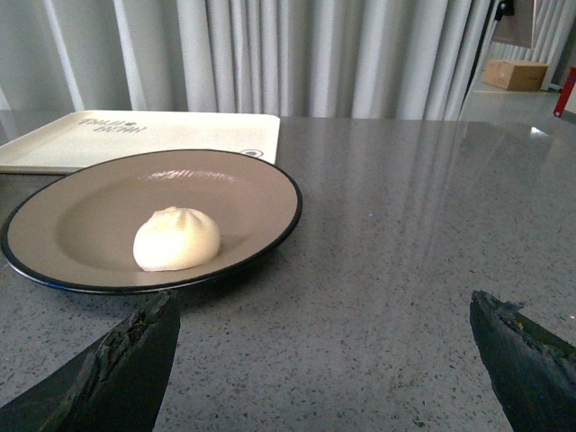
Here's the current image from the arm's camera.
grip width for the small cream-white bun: 5.6 centimetres
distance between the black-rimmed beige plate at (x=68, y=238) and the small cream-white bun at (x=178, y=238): 10.8 centimetres
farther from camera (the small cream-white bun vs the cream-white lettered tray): the cream-white lettered tray
